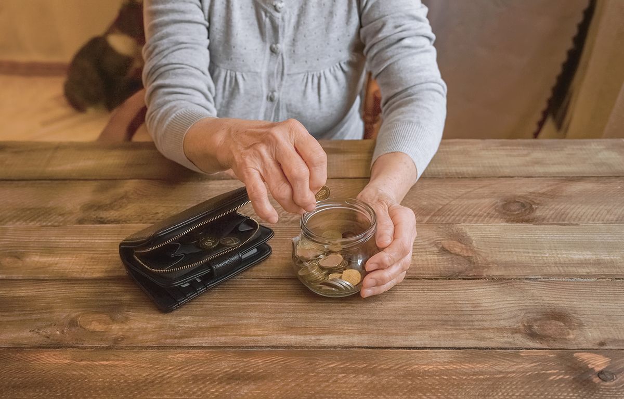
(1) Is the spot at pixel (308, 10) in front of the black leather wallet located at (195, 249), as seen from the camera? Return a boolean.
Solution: false
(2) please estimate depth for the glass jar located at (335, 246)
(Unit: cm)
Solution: It's about 93.5 centimeters away.
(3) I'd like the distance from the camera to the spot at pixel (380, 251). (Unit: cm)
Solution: The depth is 95.0 centimeters.
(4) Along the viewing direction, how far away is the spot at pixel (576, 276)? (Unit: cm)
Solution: It's roughly 97.5 centimeters from the lens.
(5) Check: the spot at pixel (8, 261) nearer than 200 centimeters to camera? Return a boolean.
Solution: true
